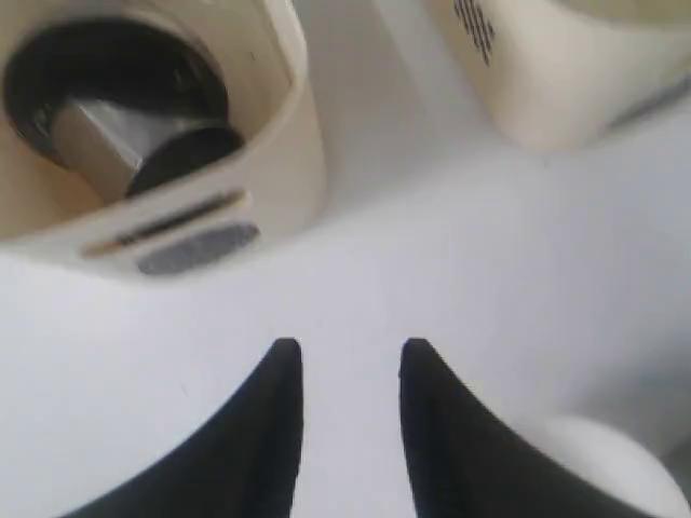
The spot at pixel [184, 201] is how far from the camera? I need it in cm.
Roughly 20.8cm.

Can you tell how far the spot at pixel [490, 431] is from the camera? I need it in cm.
Roughly 8.0cm.

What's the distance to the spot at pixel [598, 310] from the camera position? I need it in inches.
Roughly 12.0in.

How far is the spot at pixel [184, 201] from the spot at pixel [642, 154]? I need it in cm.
Roughly 27.5cm.

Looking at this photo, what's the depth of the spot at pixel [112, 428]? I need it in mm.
Roughly 315mm.

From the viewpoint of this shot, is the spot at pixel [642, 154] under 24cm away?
No.

